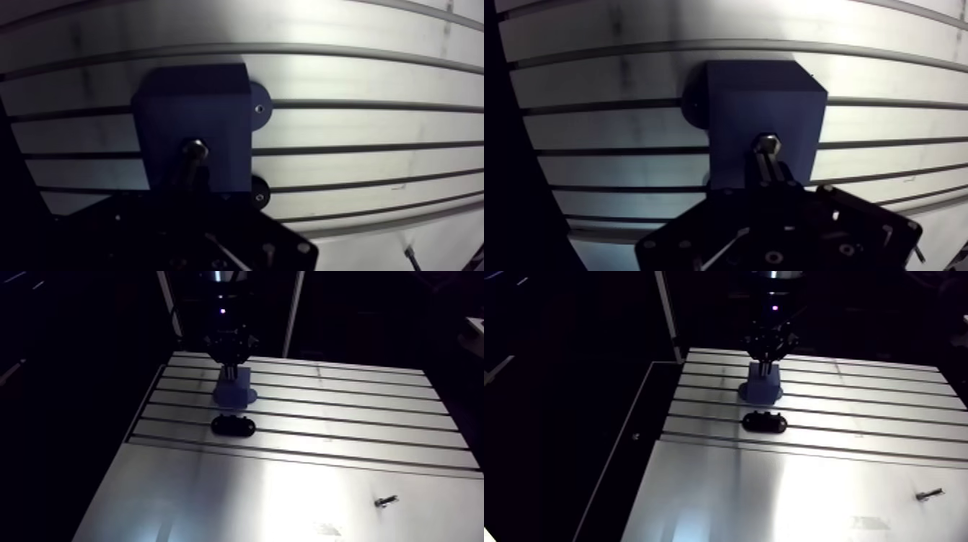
Prompt: Which is farther from the spot the photo was taken from, the spot at (639, 160) or the spot at (781, 89)?
Response: The spot at (639, 160)

Prompt: Say whether the dark blue block near (761, 97) is located less than 13 inches from the camera that shot this. Return a boolean.
Response: True

Prompt: Tell me which of the spot at (615, 207) and the spot at (638, 39) is more distant from the lens.
Response: The spot at (615, 207)

